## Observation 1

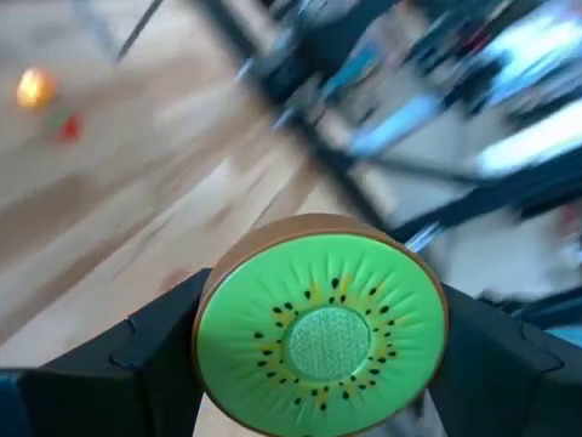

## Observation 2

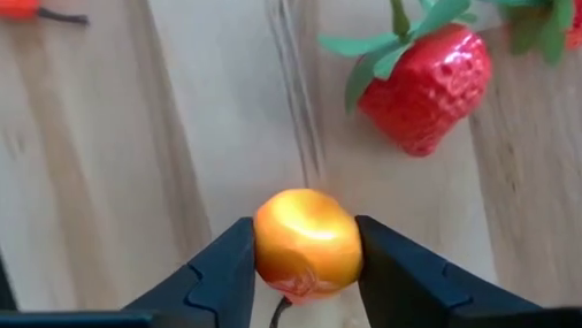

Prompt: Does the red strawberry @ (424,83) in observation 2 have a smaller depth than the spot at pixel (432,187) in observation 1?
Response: yep

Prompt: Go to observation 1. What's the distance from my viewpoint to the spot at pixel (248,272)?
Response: 3.0 inches

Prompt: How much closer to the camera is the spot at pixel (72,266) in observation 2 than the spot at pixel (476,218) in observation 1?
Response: 21.2 inches

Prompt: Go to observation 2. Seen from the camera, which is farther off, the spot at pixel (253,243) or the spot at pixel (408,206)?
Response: the spot at pixel (408,206)

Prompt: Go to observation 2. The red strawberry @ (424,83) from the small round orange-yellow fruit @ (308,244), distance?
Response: 1.8 inches

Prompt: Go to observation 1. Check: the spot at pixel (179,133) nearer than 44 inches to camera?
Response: yep

